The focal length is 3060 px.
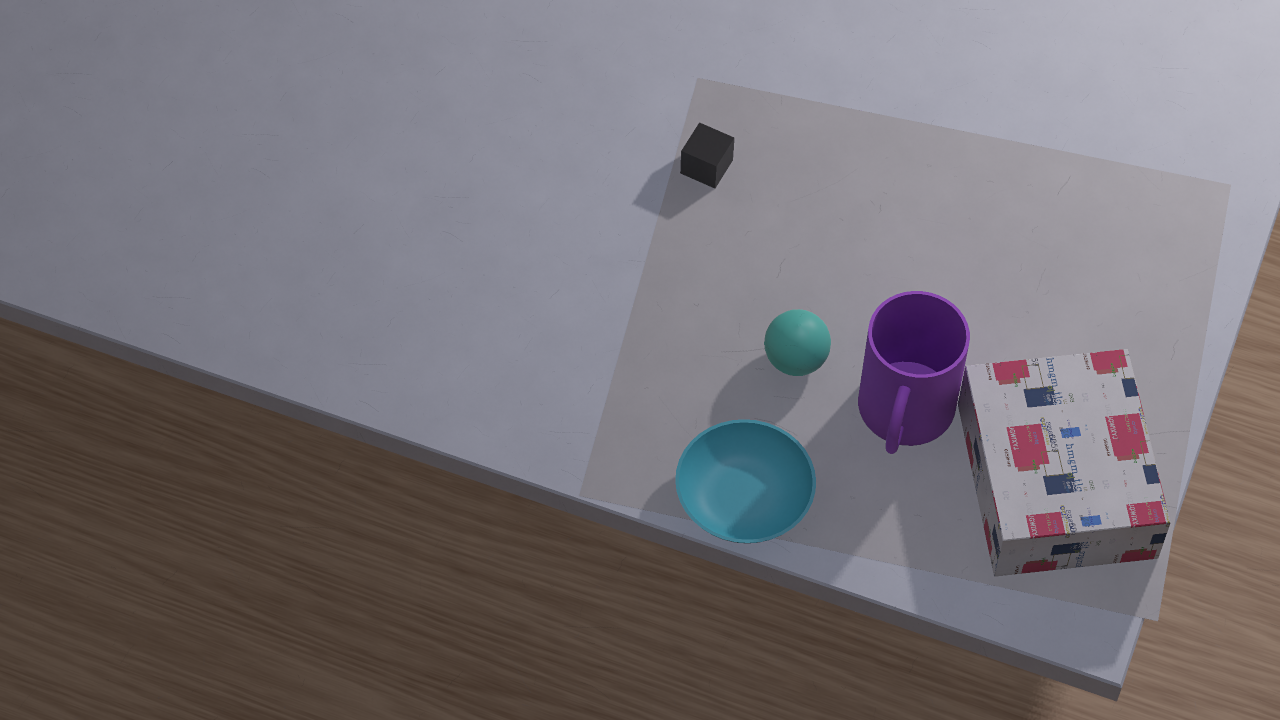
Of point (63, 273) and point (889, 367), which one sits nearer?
point (889, 367)

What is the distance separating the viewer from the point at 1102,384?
2537 millimetres

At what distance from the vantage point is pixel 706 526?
8.255ft

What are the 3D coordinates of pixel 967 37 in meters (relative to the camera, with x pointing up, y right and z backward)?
(0.296, 0.300, -2.801)

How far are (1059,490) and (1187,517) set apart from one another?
37.34 inches

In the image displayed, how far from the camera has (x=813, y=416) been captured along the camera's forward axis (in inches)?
102.04

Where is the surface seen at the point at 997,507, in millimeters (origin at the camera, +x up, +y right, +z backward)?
(-119, 290, -2475)

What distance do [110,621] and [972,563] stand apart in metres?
1.162

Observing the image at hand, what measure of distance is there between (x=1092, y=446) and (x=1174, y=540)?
907mm

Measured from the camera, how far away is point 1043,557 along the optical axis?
8.187ft

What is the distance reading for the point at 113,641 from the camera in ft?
10.814

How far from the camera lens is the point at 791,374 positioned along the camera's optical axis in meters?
2.590

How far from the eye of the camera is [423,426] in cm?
258.2

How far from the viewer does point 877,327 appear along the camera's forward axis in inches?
99.97

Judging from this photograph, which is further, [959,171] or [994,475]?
[959,171]

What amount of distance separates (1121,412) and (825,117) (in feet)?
1.370

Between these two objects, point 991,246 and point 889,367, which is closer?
point 889,367
